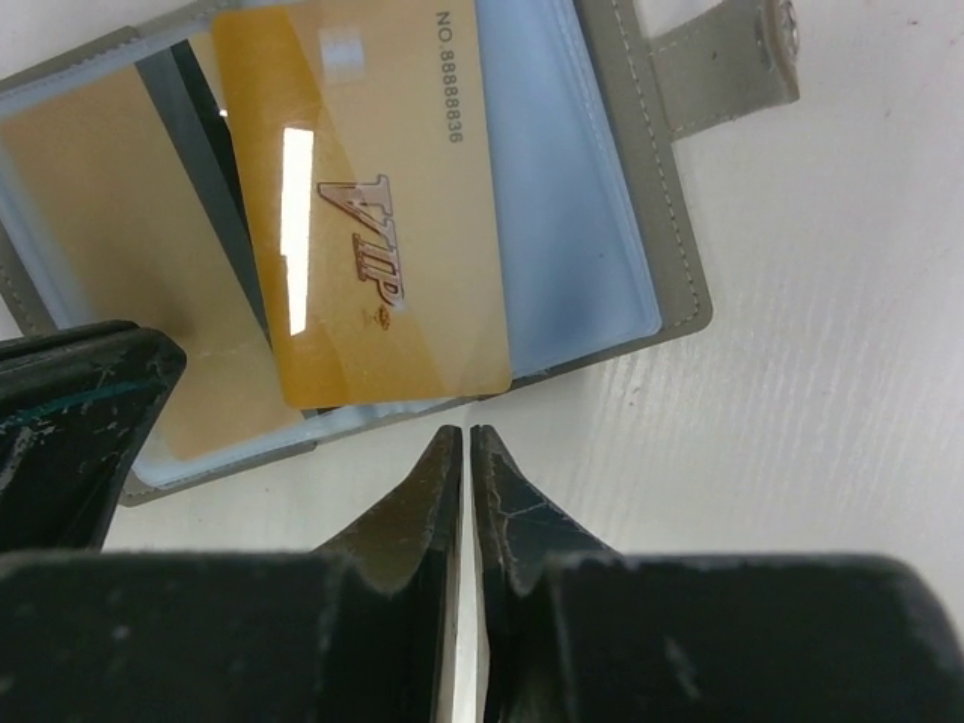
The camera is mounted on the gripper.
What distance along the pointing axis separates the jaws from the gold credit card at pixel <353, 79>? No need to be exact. Approximately 50 millimetres
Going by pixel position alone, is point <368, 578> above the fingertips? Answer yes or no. No
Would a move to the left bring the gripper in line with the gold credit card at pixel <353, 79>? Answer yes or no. Yes
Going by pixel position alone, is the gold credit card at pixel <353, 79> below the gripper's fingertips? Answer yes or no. No
